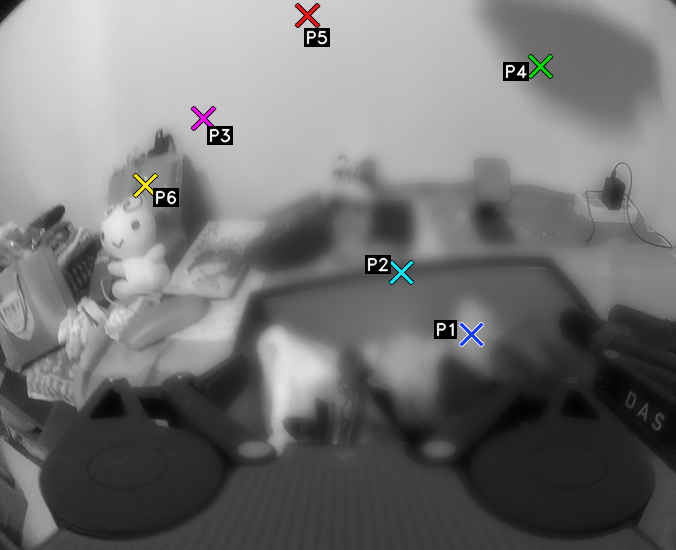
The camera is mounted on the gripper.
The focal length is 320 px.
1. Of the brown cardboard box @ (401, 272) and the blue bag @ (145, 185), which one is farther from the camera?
I'd go with the blue bag.
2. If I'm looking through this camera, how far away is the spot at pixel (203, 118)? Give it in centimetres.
It's about 53.5 cm away.
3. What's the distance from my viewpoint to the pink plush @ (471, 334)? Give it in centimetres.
26.6 cm.
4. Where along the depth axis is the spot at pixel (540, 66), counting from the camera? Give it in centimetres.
40.6 cm.
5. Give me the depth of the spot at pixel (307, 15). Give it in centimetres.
About 40.2 cm.
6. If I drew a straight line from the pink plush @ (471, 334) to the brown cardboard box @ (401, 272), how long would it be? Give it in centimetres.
I'd say 8.8 cm.
